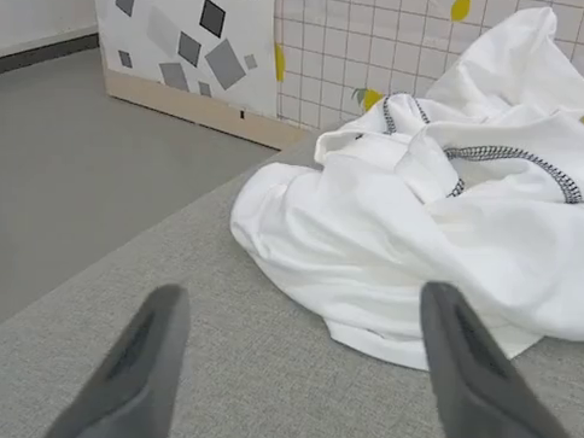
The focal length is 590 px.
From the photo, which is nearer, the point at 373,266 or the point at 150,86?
the point at 373,266

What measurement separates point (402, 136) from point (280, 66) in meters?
0.872

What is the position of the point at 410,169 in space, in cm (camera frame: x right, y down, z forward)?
(6.3, -2.7, 31.7)

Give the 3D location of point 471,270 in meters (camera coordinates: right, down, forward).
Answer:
(0.079, 0.023, 0.262)

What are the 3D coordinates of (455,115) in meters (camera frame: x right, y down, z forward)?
(0.109, -0.070, 0.401)

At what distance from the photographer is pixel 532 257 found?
0.866 ft

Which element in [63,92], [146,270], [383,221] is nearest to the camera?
[383,221]

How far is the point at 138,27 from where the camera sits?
1406 mm

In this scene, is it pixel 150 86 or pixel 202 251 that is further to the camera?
pixel 150 86

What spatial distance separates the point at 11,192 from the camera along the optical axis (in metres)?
1.177

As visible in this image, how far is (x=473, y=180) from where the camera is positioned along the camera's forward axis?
1.063 ft

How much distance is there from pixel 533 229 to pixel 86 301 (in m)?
0.239

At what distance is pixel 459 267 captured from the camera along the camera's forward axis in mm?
263

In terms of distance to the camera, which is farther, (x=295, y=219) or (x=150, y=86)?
(x=150, y=86)

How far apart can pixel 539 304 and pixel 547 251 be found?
0.078ft

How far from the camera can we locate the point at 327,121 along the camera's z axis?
1.216 metres

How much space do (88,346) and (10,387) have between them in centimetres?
4.2

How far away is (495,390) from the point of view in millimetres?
83

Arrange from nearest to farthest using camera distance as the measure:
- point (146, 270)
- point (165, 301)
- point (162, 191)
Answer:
point (165, 301), point (146, 270), point (162, 191)

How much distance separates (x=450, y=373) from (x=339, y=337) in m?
0.197

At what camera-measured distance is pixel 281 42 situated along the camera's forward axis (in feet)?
3.947

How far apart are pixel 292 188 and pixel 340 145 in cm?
9.4

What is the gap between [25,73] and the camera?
1.809m
